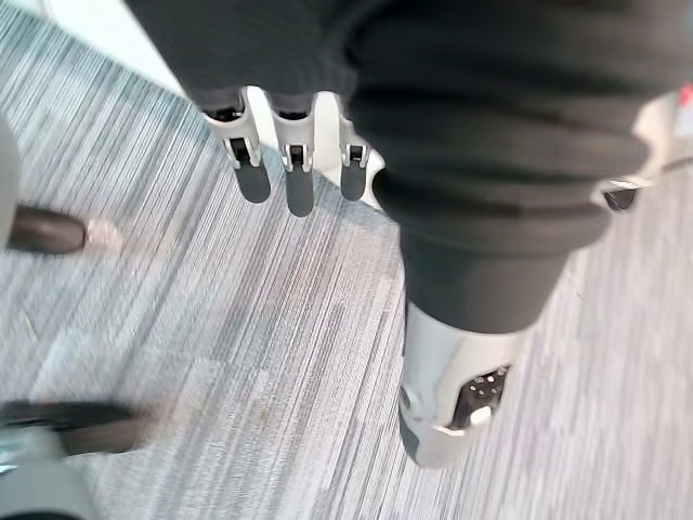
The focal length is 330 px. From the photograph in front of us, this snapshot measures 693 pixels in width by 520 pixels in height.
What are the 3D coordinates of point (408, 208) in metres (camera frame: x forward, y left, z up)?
(0.064, -0.011, 0.012)

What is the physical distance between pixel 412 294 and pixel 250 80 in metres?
0.059

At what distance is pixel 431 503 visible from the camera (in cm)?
79.6

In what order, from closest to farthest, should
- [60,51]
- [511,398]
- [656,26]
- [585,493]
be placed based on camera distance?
1. [656,26]
2. [60,51]
3. [511,398]
4. [585,493]

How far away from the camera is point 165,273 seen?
1.713ft

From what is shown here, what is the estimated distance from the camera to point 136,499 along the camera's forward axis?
494 mm

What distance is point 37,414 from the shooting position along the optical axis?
44.0 centimetres

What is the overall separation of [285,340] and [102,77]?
49.1 cm

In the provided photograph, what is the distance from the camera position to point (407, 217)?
0.065 m

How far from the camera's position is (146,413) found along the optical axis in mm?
506

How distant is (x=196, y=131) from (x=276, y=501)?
0.657 metres

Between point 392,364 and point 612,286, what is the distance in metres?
1.147

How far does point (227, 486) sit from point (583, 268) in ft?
4.256

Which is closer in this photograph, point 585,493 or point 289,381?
point 289,381

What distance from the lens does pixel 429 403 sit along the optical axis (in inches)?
3.21

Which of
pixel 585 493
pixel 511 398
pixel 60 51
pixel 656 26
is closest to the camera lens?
pixel 656 26

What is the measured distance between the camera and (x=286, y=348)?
0.611 m

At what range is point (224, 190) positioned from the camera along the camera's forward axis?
0.564 meters

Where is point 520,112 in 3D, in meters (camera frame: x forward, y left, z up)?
(0.049, -0.025, 0.024)

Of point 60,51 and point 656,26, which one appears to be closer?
point 656,26

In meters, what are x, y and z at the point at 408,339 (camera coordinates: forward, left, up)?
(0.081, -0.013, -0.017)

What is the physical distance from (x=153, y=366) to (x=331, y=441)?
359mm
